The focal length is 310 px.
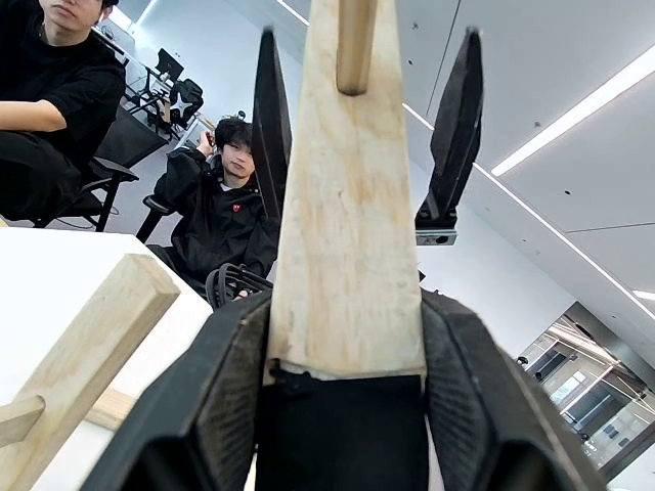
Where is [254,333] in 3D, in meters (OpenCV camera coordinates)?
(-0.019, 0.015, 0.070)

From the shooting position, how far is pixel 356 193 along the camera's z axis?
3.46 inches

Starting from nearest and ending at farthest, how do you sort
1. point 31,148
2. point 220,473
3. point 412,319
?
point 220,473 → point 412,319 → point 31,148

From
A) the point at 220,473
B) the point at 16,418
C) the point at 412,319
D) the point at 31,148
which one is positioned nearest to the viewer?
the point at 220,473

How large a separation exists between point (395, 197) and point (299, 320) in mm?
44

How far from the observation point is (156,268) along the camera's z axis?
190 millimetres

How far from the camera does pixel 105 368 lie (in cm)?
18.2

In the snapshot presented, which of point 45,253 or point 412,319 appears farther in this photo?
point 45,253

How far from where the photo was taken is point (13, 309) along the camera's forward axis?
374 mm

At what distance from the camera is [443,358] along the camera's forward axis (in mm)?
65

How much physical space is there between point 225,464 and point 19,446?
220mm

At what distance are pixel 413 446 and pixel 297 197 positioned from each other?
6.9 cm

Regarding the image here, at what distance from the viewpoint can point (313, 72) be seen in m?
0.10

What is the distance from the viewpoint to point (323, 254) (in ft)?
0.27

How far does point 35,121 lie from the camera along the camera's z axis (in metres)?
0.90

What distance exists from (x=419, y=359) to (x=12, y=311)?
511mm

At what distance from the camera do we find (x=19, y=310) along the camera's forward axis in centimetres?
38.1

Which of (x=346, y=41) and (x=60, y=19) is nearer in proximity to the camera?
(x=346, y=41)

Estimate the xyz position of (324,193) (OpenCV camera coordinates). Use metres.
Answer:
(-0.004, -0.022, 0.087)

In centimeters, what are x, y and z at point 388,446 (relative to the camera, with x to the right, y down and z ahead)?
(1.2, 4.1, 7.1)

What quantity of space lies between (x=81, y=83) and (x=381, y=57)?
1.31 metres

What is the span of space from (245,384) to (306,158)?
63mm

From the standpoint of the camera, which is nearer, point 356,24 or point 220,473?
point 220,473
